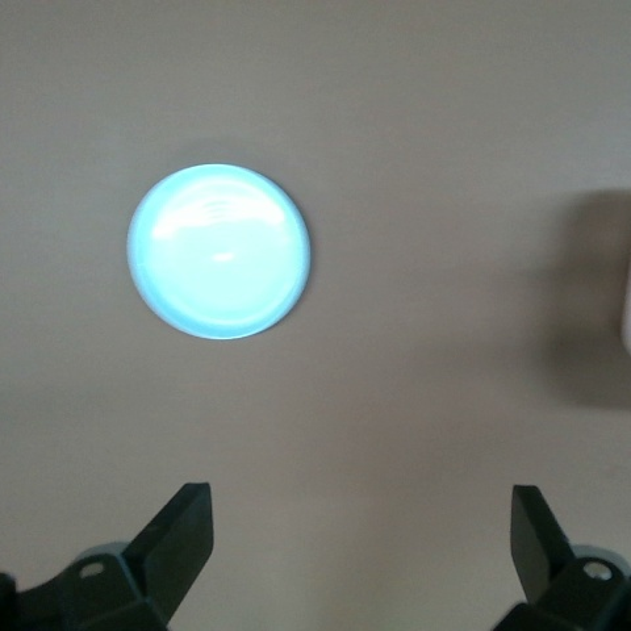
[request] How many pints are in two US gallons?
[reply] 16 pints
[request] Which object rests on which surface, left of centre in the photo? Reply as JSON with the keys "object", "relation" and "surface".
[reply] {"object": "round shiny disc", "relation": "on", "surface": "plain greyish surface"}
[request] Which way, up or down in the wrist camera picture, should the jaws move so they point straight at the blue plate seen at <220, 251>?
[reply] up
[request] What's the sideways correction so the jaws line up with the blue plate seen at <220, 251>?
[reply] 18 centimeters to the left
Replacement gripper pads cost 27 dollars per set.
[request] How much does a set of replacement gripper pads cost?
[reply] A set of replacement gripper pads costs 27 dollars.
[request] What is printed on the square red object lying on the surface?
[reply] The object on the surface is round and pale blue, not square and red.
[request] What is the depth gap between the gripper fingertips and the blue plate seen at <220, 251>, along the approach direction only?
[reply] 40 centimeters
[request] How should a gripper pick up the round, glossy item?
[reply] Gently, by its rim
